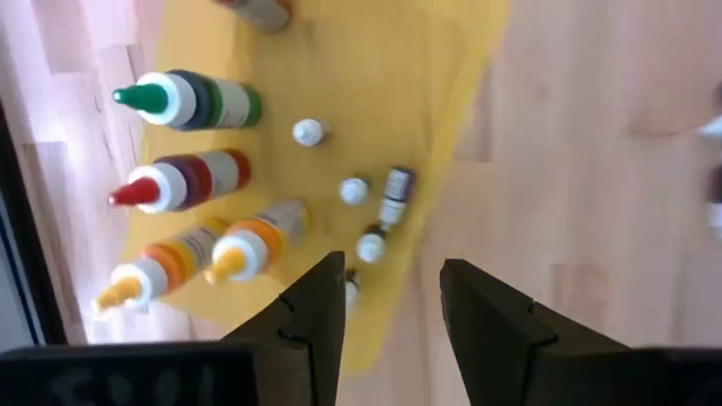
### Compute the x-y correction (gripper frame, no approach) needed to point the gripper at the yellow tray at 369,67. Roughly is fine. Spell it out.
Left by one centimetre, up by six centimetres

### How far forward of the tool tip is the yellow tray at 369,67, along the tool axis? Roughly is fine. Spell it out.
Nineteen centimetres

